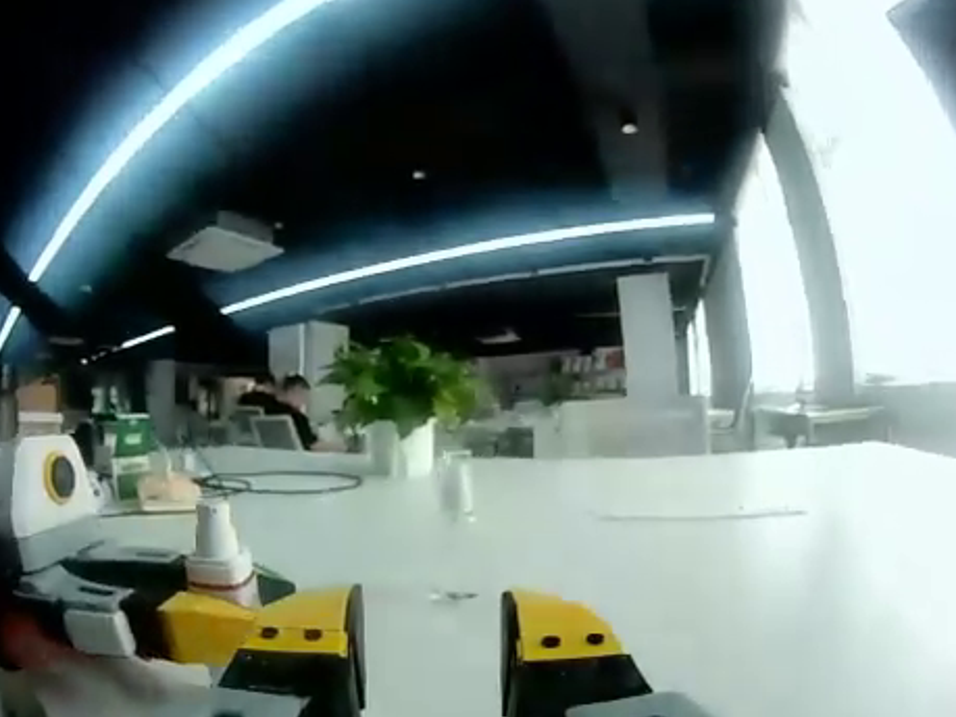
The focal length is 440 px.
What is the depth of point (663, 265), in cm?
483.9
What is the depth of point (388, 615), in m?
0.301
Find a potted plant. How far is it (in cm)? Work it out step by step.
Location: (403, 386)
Endpoints: (335, 357), (432, 425)
Size in pixels = √((432 − 335)² + (425 − 357)²) = 118 px
True size ≈ 27.2 cm
Depth = focal length × true size ÷ size in pixels = 440 × 27.2 ÷ 118 = 101.4 cm
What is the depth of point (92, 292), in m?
4.130
